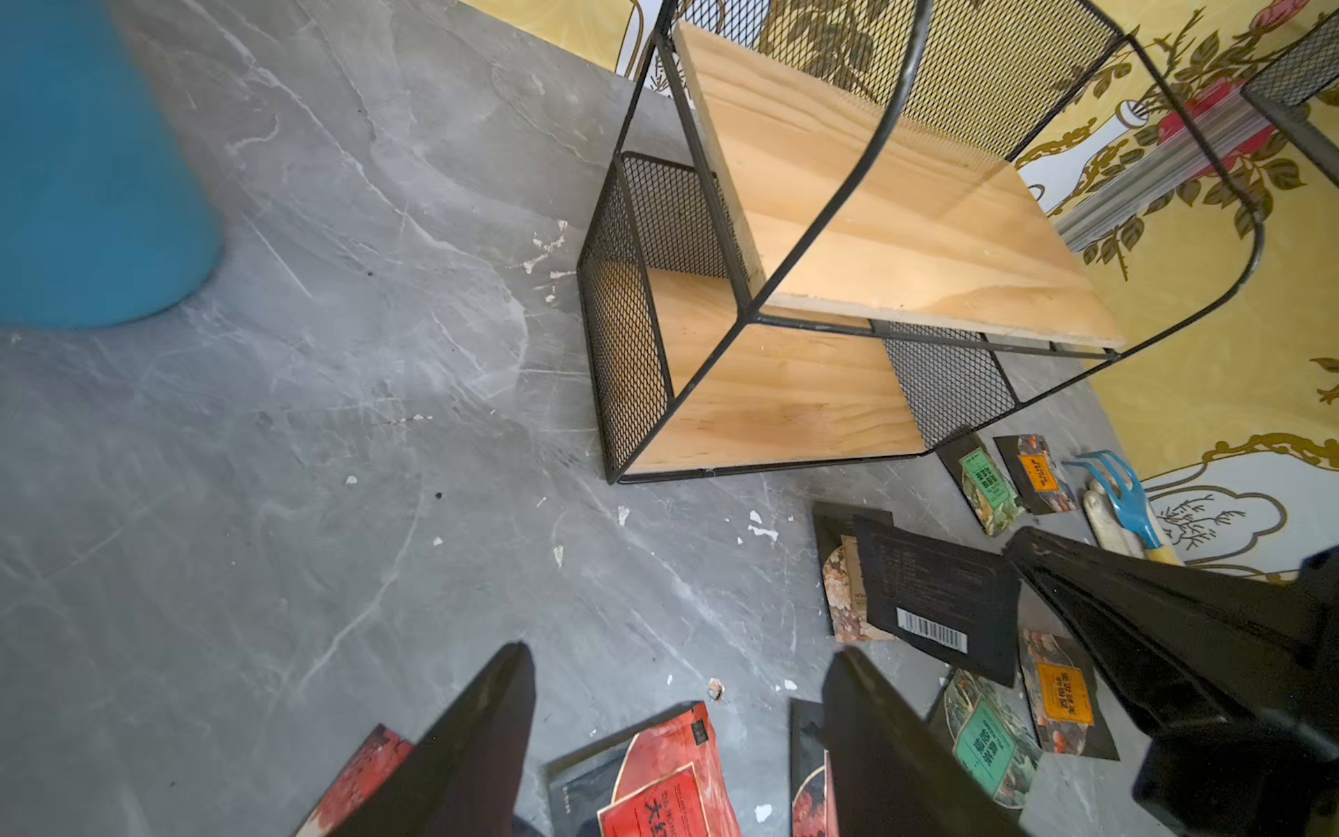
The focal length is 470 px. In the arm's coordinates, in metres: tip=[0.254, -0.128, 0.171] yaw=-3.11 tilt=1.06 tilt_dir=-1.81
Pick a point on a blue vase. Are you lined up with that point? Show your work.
Blue vase: pixel (123, 176)
Spot straight below the gripper: (526, 687)
Offset right in the image ≈ -0.188 m
Offset up in the image ≈ 0.158 m
Image right, in the arm's axes = (cos(yaw), sin(yaw)) = (cos(-3.11), sin(-3.11)) = (-1.000, -0.032)
Image up, in the arm's axes = (-sin(yaw), cos(yaw)) = (0.032, -1.000)
Move = offset right × image right + offset up × image up = -0.188 × (-1.000, -0.032) + 0.158 × (0.032, -1.000) = (0.193, -0.152) m
New position = tip + move = (0.254, -0.128) + (0.193, -0.152) = (0.447, -0.280) m
Distance to move = √(0.193² + (-0.152)²) = 0.246 m
Lined up (within 0.02 m)? 0.246 ≥ 0.02, so no
